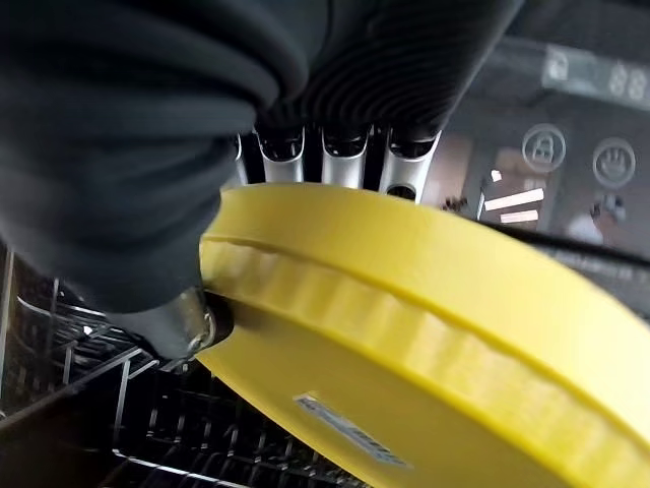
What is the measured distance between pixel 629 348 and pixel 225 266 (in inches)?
3.98

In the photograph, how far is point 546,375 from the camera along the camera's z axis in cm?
7.1

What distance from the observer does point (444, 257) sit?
8.1 centimetres

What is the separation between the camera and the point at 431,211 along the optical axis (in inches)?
3.34

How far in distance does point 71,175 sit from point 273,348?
0.075 meters

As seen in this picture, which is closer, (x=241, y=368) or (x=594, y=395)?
(x=594, y=395)

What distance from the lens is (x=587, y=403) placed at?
0.226 ft

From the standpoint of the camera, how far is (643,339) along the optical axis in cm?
7.2

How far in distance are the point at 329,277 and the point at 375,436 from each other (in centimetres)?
8.0

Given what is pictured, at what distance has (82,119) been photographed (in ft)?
0.145

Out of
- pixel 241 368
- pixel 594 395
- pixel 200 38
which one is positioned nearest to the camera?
pixel 200 38

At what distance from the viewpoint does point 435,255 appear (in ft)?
0.266

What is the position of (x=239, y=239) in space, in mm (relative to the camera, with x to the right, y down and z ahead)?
(-22, -6, 98)

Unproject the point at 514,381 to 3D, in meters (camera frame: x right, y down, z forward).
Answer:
(0.046, 0.028, 0.073)

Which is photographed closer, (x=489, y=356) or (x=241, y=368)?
(x=489, y=356)

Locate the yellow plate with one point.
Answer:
[427, 347]

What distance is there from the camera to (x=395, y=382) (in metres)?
0.082

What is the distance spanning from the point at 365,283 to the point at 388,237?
0.047ft
